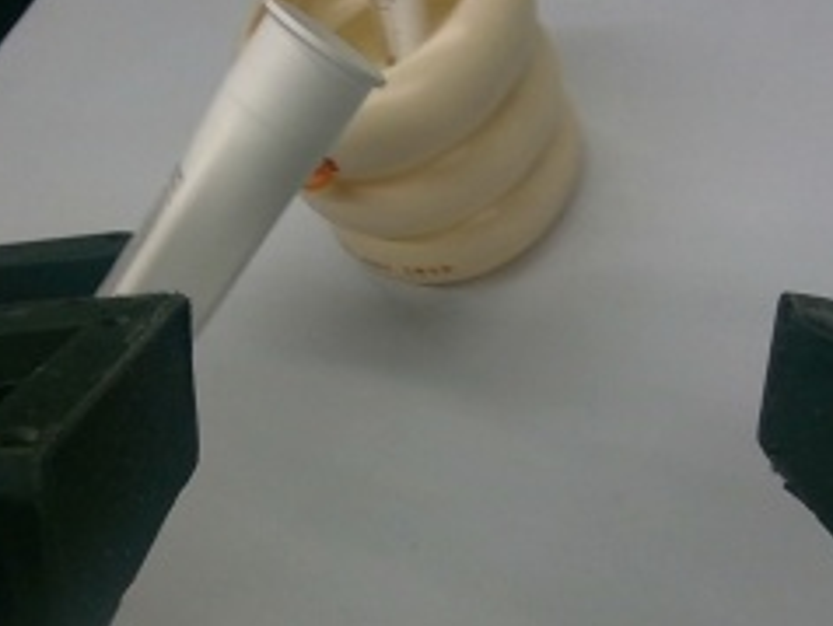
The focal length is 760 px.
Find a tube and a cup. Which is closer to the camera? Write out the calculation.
Tube: pixel (246, 169), depth ≈ 13.9 cm
Cup: pixel (456, 134), depth ≈ 22.2 cm
Compare the depths: 13.9 < 22.2
Closer to the camera: tube
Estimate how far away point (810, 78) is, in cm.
27.0
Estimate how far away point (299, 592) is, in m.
0.250
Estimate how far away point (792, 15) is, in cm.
28.6
